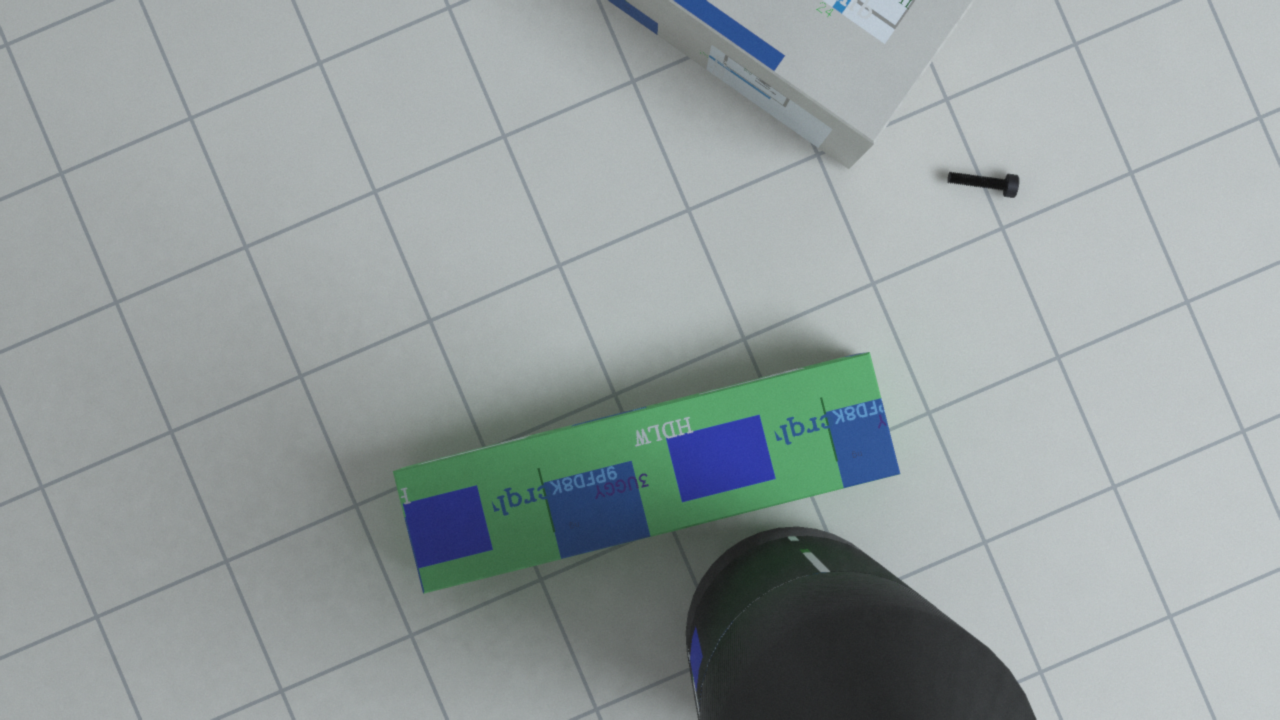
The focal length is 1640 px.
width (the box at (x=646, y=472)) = 0.05 meters
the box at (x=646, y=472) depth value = 0.63 meters
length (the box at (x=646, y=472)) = 0.19 meters
